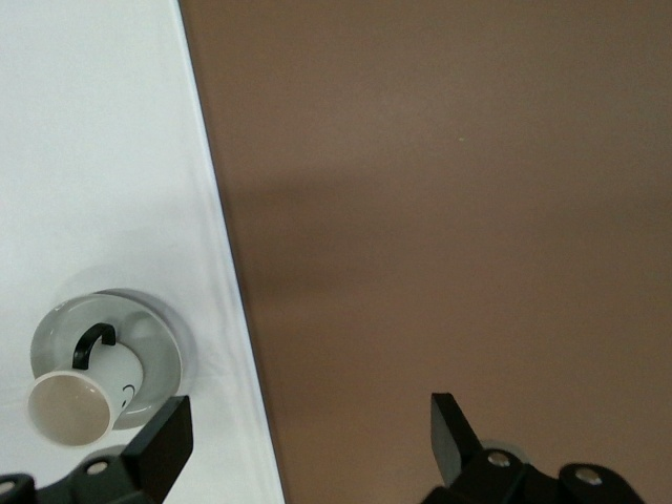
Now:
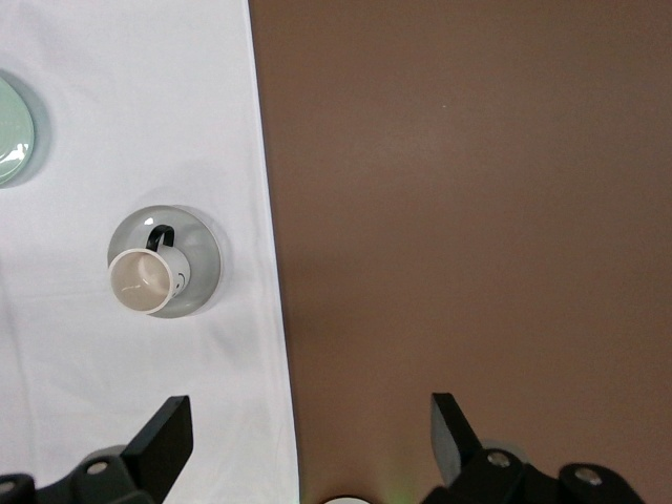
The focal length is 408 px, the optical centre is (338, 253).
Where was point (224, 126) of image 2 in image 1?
[163, 184]
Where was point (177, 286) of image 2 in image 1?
[124, 403]
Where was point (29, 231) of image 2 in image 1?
out of view
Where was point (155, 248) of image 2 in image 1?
[86, 362]
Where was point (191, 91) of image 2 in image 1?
[113, 141]
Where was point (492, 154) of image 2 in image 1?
[523, 199]
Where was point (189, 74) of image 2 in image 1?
[107, 117]
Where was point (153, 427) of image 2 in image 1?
on the gripper
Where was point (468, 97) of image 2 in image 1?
[490, 124]
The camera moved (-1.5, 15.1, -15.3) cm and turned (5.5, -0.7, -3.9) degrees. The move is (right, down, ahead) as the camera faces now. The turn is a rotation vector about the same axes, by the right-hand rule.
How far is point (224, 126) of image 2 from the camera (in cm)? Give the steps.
Same point in image 1: (163, 184)
Lens distortion: small
Without the rotation = (163, 184) rotated by (-5.5, 0.7, 3.9) degrees = (175, 213)
Shift in y = 213 - 126 = 87 px
Pixels from centre = 213 - 253 = -40 px
Depth = (focal length · move down - pixels from centre · move ahead) / shift = (408 · 15.1 - (-40) · (-15.3)) / 87 = (6160.8 - 612) / 87 = 5548.8 / 87 = 63.8 cm
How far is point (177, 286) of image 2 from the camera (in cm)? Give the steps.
Same point in image 1: (124, 403)
Lens distortion: small
Without the rotation = (124, 403) rotated by (-5.5, 0.7, 3.9) degrees = (111, 432)
Shift in y = 432 - 286 = 146 px
Pixels from centre = 432 - 253 = 179 px
Depth = (focal length · move down - pixels from centre · move ahead) / shift = (408 · 15.1 - 179 · (-15.3)) / 146 = (6160.8 - (-2738.7)) / 146 = 8899.5 / 146 = 61.0 cm
